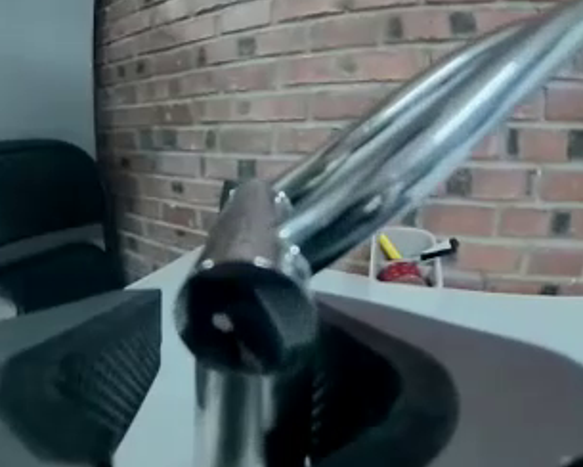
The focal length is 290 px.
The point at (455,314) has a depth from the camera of 0.415 metres.
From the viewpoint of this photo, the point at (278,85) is 0.452 metres away.
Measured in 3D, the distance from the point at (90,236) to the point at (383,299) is 0.577 metres.
